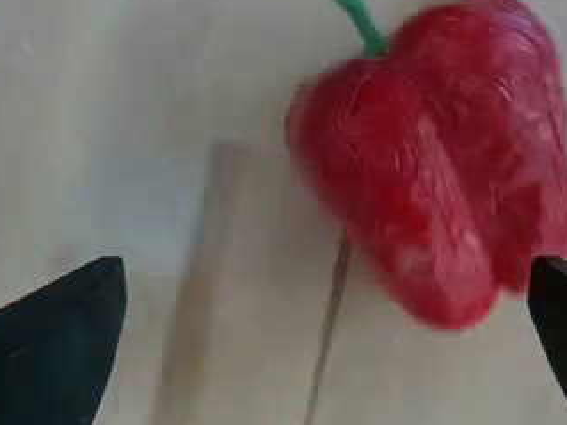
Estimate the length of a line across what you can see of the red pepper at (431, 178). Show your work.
Real size ≈ 7.3 cm
Edges: (429, 10), (434, 326)
Size in pixels = sqrt((434 - 429)^2 + (326 - 10)^2) = 316 px
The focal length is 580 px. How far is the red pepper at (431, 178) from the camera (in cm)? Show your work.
Depth = focal length * real size / size in pixels = 580 * 7.3 / 316 = 13.4 cm
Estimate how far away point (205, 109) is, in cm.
17.9
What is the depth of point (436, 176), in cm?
12.6
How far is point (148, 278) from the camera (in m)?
0.172
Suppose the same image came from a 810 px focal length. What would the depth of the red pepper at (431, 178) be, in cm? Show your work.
Depth = focal length * real size / size in pixels = 810 * 7.3 / 316 = 18.7 cm
